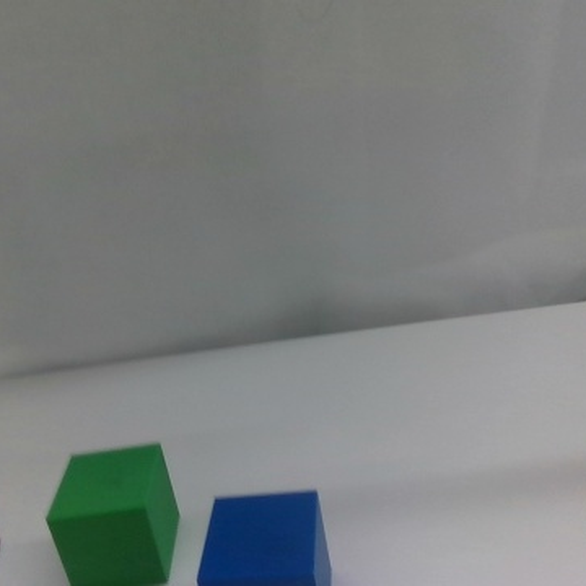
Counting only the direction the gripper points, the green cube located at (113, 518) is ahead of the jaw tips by 20cm.
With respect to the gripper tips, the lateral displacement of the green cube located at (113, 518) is 8cm to the left.
